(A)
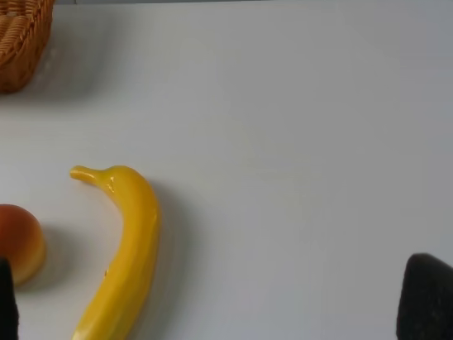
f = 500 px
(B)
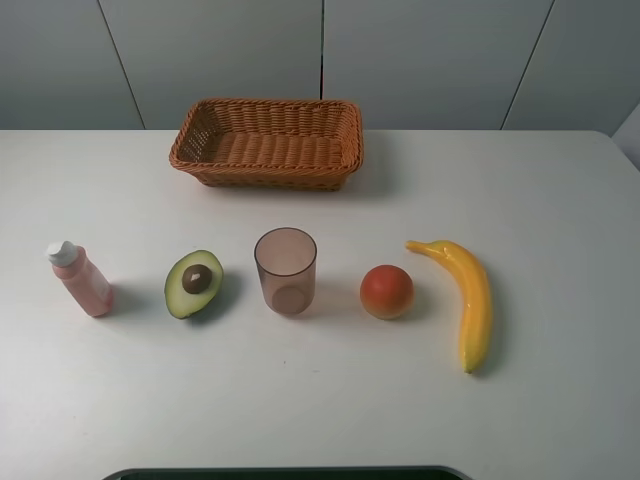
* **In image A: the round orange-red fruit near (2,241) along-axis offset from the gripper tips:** 23 centimeters
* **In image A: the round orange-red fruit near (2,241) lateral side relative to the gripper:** left
